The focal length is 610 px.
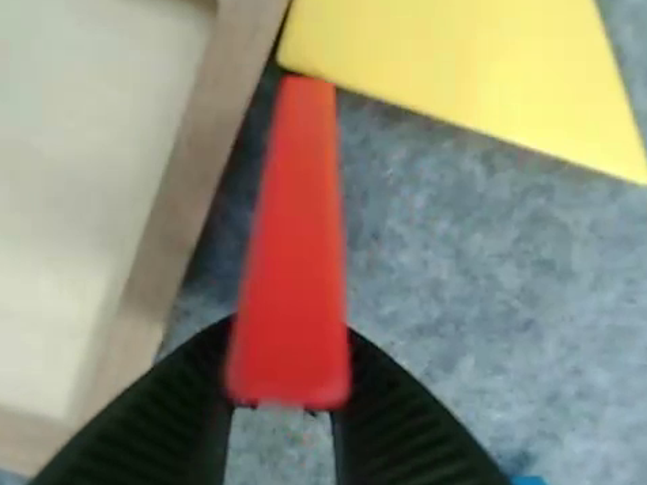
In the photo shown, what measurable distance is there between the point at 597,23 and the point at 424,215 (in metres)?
0.04

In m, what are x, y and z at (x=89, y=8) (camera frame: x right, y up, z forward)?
(-0.039, 0.039, 0.101)

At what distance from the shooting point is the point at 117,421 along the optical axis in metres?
0.09

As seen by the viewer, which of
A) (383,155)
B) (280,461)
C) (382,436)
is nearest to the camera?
(382,436)

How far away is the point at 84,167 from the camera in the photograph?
11.3cm

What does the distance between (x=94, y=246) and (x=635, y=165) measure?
0.329 feet

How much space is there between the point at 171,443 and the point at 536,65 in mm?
81

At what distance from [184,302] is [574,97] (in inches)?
3.28

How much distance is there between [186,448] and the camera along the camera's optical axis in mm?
88

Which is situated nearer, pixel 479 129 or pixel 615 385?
pixel 479 129

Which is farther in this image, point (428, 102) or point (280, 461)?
point (280, 461)

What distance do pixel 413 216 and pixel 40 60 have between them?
0.239 ft

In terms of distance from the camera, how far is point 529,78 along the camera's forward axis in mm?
100

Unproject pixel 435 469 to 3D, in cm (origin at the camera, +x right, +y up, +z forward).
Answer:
(1.5, -3.1, 8.6)

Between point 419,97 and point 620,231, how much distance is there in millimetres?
50

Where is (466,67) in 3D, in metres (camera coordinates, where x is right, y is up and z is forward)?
(0.023, 0.029, 0.099)

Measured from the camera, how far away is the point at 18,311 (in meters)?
0.13

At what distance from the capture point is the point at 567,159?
0.10m

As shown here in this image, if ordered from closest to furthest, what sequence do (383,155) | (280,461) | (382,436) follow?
(382,436), (383,155), (280,461)

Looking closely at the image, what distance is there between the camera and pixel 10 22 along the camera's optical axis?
10.2 centimetres

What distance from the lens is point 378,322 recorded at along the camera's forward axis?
0.422 ft

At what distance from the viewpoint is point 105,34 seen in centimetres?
10.3

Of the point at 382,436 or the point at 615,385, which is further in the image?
the point at 615,385
